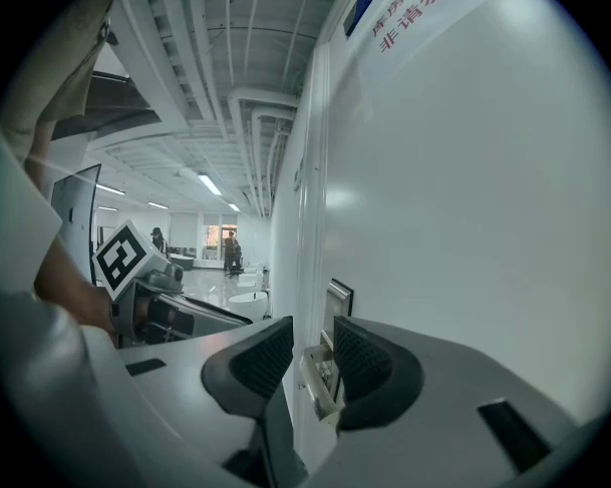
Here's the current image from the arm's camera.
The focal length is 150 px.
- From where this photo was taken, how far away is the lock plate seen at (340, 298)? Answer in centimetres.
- Approximately 22.0 centimetres.
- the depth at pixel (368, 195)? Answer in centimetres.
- I'd estimate 18.0 centimetres.
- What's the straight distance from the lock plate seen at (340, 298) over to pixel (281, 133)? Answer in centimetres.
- It comes to 150.5 centimetres.
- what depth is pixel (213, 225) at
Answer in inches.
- 146.2 inches or so.
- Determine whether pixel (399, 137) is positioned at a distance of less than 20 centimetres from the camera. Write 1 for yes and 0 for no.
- 1
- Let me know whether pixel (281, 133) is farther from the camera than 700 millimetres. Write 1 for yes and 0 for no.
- 1
